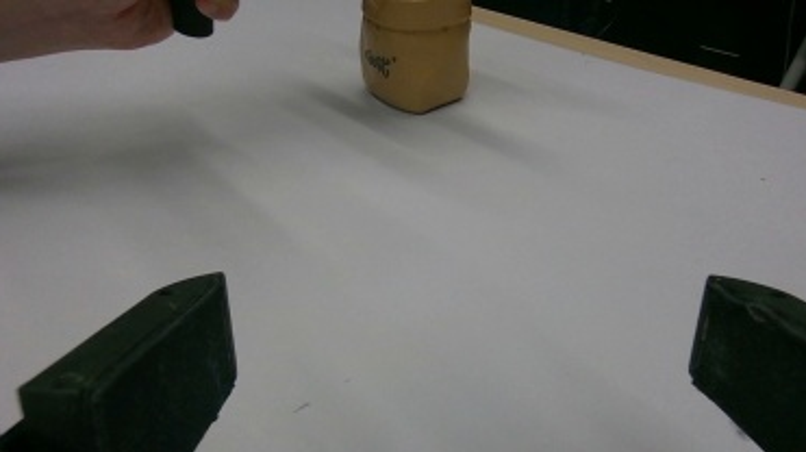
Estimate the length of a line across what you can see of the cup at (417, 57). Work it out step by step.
Real size: about 7.6 cm
Endpoints: (361, 57), (468, 57)
Size in pixels = 468 - 361 = 107 px
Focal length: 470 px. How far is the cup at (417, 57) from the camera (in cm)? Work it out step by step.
Depth = focal length * real size / size in pixels = 470 * 7.6 / 107 = 33.4 cm
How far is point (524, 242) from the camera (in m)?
0.236
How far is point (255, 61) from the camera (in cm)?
42.7
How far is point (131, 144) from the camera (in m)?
0.321
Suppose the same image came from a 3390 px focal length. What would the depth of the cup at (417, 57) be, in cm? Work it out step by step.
Depth = focal length * real size / size in pixels = 3390 * 7.6 / 107 = 240.8 cm
